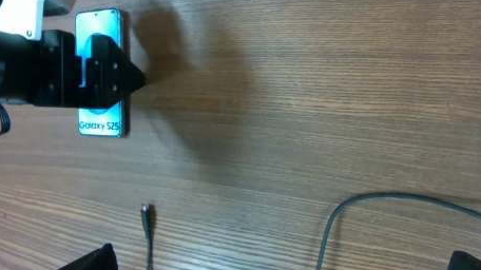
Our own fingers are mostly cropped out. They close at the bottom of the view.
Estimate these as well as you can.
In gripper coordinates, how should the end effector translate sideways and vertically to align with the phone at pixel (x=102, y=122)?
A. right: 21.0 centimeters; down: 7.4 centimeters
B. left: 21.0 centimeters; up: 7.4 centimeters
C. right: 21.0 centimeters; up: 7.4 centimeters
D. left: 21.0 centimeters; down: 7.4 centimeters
D

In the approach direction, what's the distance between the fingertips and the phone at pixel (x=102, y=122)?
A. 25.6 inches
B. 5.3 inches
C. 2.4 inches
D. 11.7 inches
D

